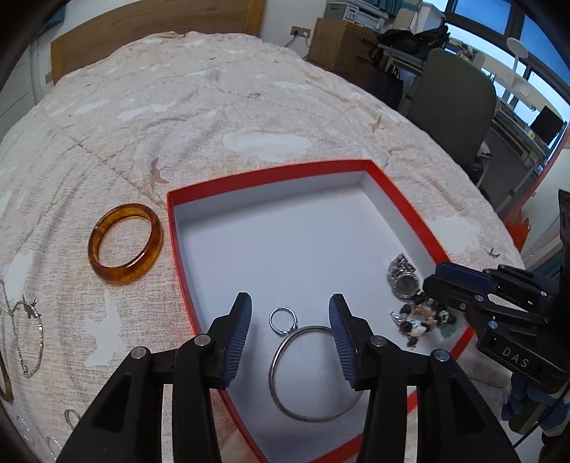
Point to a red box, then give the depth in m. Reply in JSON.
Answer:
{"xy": [267, 175], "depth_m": 0.175}

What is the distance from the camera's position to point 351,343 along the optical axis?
0.253ft

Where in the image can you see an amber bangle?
(124,244)

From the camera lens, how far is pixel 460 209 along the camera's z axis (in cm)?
25.3

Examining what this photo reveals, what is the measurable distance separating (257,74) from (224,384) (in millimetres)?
675

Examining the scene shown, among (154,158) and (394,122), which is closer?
(154,158)

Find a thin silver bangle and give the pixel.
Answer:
(314, 373)

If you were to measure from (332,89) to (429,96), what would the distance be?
0.613 m

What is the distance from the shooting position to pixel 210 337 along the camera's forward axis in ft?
0.248

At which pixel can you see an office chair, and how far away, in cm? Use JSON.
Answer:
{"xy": [452, 106], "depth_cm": 59.6}

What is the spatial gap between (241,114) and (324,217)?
0.227m

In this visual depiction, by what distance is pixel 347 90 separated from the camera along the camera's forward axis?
45.3 cm

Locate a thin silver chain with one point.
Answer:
[28, 338]

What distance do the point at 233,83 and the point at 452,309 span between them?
0.593 meters

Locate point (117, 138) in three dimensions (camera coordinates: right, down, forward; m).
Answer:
(-0.259, -0.156, 0.224)

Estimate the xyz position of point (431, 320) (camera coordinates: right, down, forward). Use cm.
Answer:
(12.7, 7.0, 15.9)

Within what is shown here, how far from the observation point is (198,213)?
0.166 m

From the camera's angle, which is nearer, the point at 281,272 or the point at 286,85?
the point at 281,272

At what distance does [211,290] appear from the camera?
0.148m

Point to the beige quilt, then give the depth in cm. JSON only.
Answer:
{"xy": [213, 106], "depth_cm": 31.5}

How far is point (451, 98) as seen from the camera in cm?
58.3

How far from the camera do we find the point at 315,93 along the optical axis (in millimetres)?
435

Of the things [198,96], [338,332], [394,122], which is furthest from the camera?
[394,122]
